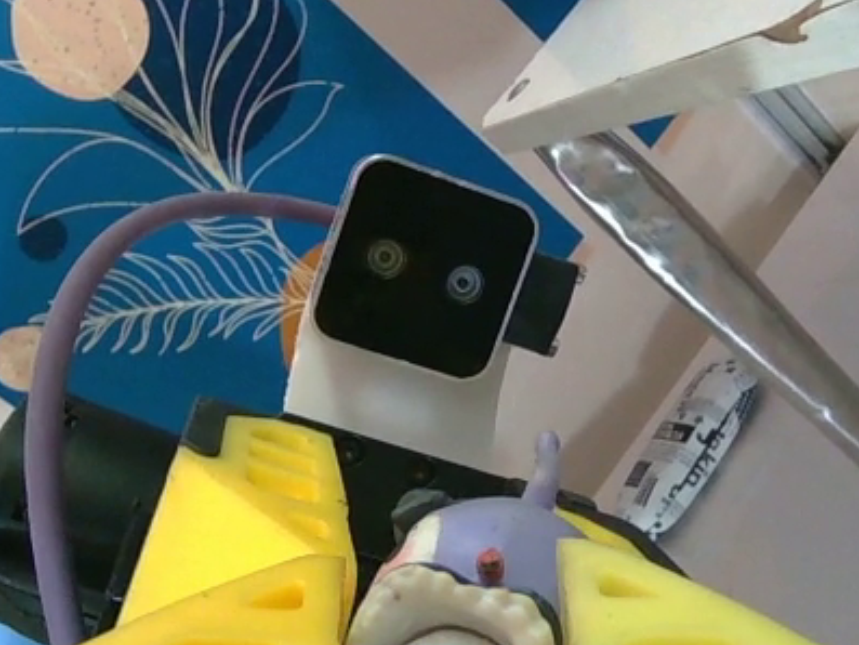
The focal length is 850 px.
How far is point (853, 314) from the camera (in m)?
0.64
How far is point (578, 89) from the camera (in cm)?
26.7
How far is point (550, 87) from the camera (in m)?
0.30
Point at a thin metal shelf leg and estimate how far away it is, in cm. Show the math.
Location: (624, 193)
Endpoints: (723, 341), (771, 293)
Size in the image = √((771 − 723)² + (341 − 293)²) = 68 px
Actual size ≈ 2.9 cm
Depth = focal length × actual size ÷ size in the image = 850 × 2.9 ÷ 68 = 36.2 cm
